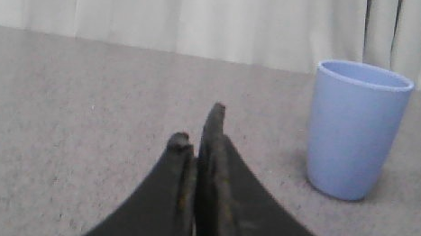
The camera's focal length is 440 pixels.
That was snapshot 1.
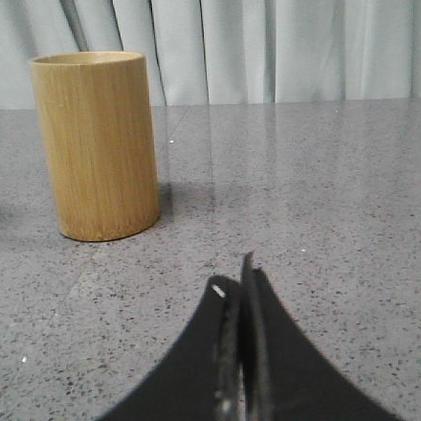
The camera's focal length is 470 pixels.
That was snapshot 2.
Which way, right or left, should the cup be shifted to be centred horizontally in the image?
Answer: right
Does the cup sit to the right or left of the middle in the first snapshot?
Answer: right
